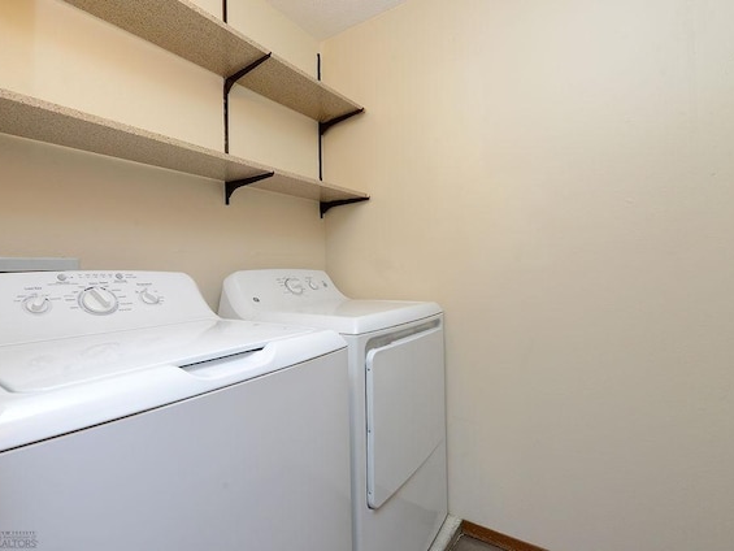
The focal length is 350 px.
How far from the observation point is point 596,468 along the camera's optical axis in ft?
3.99

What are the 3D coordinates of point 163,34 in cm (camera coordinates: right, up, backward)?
(-71, 84, -122)

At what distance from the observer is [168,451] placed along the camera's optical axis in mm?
523

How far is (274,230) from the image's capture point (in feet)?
5.63

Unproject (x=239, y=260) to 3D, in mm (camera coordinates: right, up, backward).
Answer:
(-567, 68, -1560)

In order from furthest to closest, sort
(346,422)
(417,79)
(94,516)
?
1. (417,79)
2. (346,422)
3. (94,516)

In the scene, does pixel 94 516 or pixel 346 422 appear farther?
pixel 346 422

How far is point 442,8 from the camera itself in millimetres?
1544

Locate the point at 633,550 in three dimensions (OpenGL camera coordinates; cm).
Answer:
(91, -94, -116)

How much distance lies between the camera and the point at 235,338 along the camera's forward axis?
2.56 ft

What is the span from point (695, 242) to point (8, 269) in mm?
1935

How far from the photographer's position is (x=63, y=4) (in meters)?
1.08

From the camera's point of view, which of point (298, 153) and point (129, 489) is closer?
point (129, 489)

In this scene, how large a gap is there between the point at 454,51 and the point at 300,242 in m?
1.15

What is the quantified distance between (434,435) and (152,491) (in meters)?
1.11

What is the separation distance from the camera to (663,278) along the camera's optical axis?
43.9 inches

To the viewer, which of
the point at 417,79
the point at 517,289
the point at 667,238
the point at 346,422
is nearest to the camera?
the point at 346,422

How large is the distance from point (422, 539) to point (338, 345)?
37.3 inches

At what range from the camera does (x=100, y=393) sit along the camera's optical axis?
1.56 ft

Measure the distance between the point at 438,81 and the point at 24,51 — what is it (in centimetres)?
144

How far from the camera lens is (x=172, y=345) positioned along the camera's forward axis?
73cm

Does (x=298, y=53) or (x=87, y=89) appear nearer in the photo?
(x=87, y=89)

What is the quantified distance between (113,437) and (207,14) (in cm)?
124
